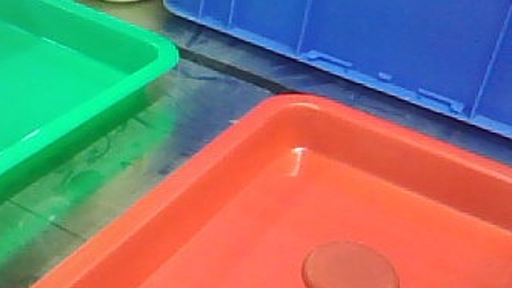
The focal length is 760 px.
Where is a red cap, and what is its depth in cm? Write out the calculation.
Pixel: (351, 282)
Opposite edges: (305, 284), (398, 284)
Span in pixels = 398 - 305 = 93 px
True span ≈ 3.6 cm
Depth = focal length × true span / span in pixels = 760 × 3.6 / 93 = 29.4 cm
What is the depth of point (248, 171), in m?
0.462
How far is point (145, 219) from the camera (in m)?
0.386
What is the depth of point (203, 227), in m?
0.427
